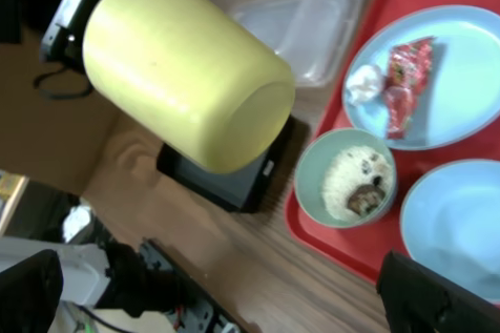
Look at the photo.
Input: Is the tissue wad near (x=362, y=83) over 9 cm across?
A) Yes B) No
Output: B) No
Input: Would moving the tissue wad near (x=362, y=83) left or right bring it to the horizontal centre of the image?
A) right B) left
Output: B) left
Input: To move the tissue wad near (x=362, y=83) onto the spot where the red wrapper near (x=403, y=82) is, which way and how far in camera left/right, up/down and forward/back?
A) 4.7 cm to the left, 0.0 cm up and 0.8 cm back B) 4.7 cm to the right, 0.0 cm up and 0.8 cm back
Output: B) 4.7 cm to the right, 0.0 cm up and 0.8 cm back
